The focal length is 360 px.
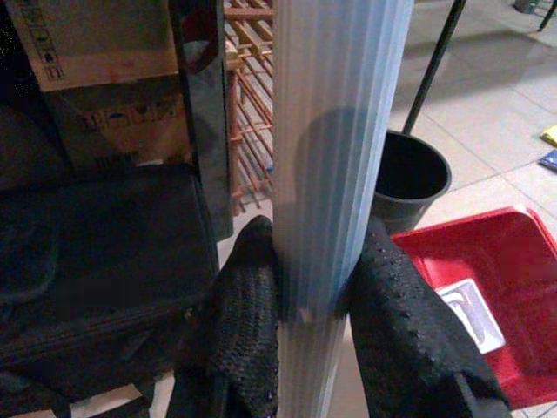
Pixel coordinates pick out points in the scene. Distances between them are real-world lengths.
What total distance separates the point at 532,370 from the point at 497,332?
0.070 meters

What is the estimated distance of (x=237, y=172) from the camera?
0.918m

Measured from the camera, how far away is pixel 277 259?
83 millimetres

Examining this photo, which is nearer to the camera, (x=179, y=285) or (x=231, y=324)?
(x=231, y=324)

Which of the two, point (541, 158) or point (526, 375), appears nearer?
point (526, 375)

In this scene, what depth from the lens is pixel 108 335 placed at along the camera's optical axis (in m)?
0.551

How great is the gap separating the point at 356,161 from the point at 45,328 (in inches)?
25.08

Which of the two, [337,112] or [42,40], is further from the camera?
[42,40]

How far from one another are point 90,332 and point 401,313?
600 millimetres

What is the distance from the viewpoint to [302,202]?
0.069 meters

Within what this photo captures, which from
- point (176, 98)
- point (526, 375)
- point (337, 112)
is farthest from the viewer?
point (176, 98)

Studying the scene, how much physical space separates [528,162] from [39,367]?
154.0 centimetres

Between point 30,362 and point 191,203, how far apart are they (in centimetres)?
36.7

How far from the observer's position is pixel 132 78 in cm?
68.0

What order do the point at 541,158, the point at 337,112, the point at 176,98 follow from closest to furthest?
the point at 337,112 → the point at 176,98 → the point at 541,158

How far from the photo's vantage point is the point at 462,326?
6.1cm

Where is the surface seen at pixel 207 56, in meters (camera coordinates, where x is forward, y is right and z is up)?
(0.600, -0.123, 0.255)

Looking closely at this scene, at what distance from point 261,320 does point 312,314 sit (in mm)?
27

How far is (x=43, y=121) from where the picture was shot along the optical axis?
686 mm

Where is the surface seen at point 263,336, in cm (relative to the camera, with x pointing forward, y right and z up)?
(6.1, -0.3, -2.2)

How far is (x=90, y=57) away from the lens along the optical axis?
0.617m

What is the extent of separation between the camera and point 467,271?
647 mm

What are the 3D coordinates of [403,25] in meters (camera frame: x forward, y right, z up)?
(0.058, 0.020, 0.030)
